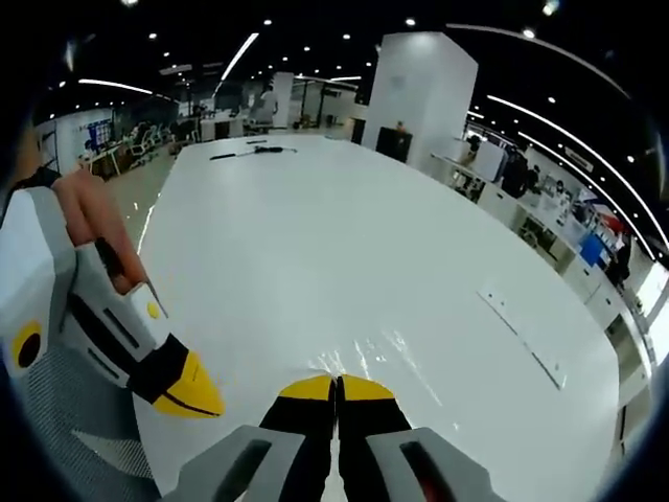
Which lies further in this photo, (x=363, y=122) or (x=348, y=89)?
(x=348, y=89)

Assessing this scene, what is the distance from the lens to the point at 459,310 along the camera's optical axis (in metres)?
0.331

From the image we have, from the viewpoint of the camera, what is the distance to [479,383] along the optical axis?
0.741 ft

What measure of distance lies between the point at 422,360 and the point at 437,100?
269.4 centimetres

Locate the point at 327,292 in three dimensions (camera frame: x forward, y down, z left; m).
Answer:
(0.321, 0.039, 0.012)

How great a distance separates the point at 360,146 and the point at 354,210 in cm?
110.3

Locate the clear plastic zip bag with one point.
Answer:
[387, 360]

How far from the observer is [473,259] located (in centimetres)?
46.7

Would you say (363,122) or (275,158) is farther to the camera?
(363,122)

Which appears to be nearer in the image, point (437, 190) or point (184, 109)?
point (437, 190)

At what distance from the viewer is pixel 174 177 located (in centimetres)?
60.5

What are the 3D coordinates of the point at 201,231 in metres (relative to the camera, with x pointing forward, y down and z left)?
(0.385, -0.069, 0.272)

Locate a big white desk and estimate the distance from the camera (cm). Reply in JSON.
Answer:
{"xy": [313, 230], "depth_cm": 44.0}

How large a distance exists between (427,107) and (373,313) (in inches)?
99.18

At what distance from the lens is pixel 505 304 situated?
35.8 centimetres

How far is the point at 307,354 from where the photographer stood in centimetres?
24.2

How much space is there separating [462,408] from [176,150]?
19.279ft

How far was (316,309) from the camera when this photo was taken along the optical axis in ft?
0.967

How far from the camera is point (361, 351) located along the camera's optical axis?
0.253 m
